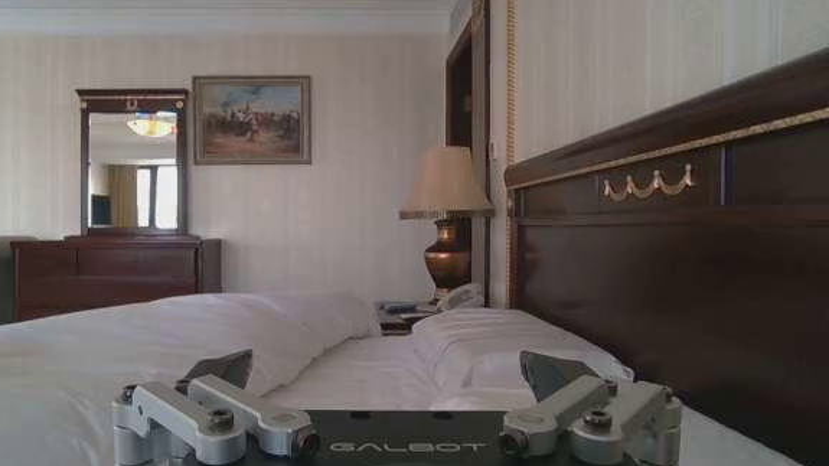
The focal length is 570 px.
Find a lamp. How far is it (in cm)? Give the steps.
Position in the image: (446, 192)
Edges: (422, 155), (469, 266)
Size in pixels = sqrt((469 - 422)^2 + (266 - 155)^2) = 121 px
True size: about 55.6 cm
Depth = focal length * true size / size in pixels = 570 * 55.6 / 121 = 261.9 cm
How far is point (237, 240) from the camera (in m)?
3.863
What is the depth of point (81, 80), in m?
3.824
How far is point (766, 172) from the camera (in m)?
0.836
